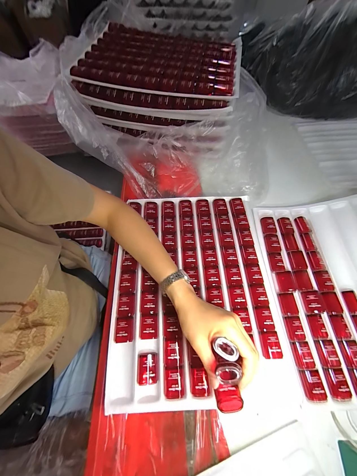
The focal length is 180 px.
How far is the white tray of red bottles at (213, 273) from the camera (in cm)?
36.3
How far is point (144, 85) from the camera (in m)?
0.419
